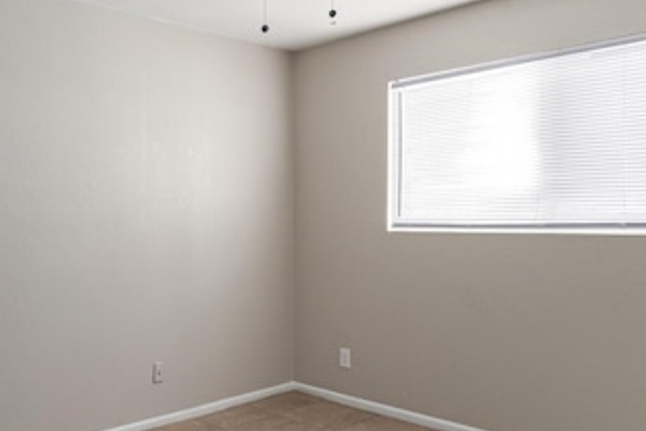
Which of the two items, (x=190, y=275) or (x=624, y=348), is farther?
(x=190, y=275)

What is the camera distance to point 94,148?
3.31 m

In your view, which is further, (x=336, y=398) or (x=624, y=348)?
(x=336, y=398)

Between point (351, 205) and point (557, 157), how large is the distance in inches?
50.0

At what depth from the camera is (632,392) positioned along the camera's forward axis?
323 cm

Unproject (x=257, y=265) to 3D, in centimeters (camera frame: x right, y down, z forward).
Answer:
(-48, 35, 430)

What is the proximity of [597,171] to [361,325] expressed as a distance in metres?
1.64

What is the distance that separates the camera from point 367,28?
4121 mm

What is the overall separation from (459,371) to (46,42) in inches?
116

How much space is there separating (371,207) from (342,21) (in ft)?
3.84

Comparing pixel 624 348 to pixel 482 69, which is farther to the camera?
pixel 482 69

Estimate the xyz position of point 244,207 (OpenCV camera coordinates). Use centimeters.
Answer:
(-55, -5, 422)

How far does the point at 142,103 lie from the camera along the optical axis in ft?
11.7

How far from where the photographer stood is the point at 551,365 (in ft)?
11.4

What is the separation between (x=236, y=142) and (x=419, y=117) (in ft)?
3.87

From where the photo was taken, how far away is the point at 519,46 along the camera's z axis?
3.63 metres

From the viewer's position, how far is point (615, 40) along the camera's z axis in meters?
3.34

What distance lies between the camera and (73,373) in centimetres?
317

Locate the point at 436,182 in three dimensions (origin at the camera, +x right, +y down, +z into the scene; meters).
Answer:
(0.66, -0.19, 4.01)

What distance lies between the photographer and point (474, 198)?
12.7ft

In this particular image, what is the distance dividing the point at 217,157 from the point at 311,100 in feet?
2.82
